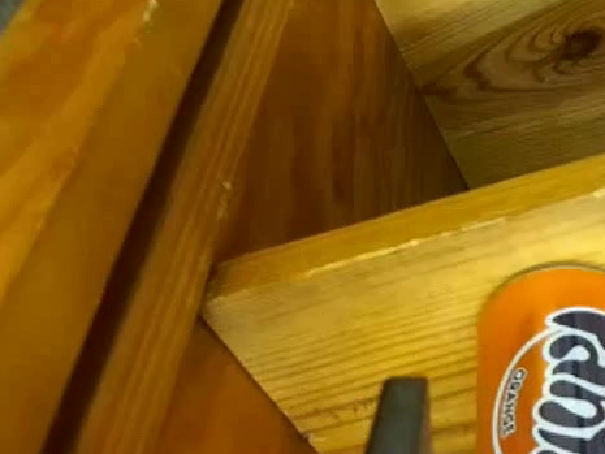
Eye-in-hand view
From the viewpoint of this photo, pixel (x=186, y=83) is 322 millimetres away.
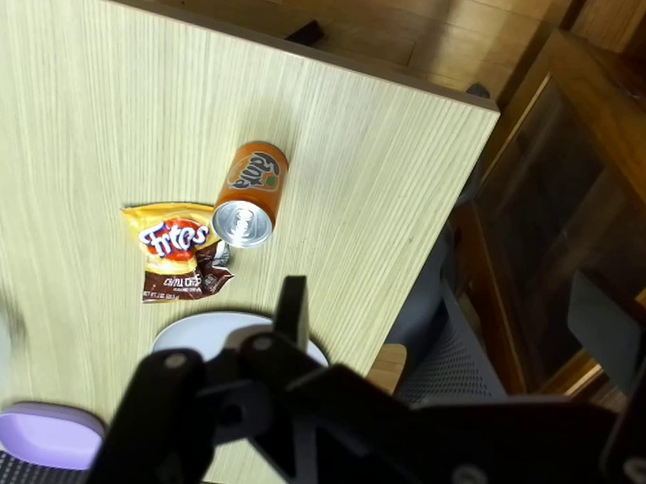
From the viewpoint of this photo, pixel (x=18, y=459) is 1052 millimetres away.
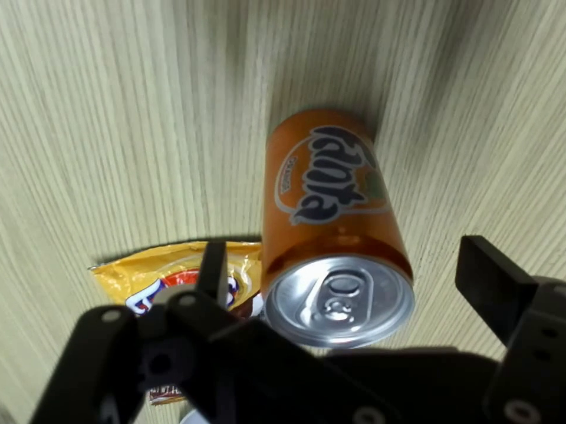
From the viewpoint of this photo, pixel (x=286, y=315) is 164 millimetres away.
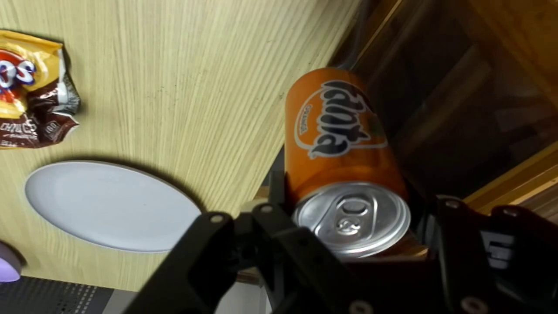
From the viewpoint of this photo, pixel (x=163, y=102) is 357 millimetres away.
